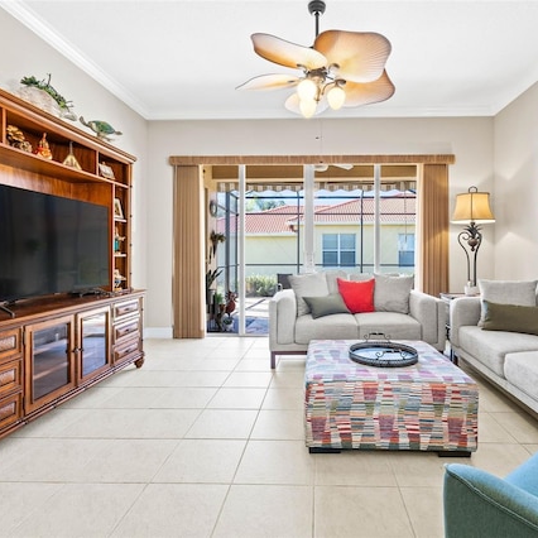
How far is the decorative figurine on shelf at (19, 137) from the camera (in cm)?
256.8
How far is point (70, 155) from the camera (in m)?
3.03
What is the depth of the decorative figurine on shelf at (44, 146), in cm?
279.1
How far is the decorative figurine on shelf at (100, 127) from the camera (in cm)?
344.7
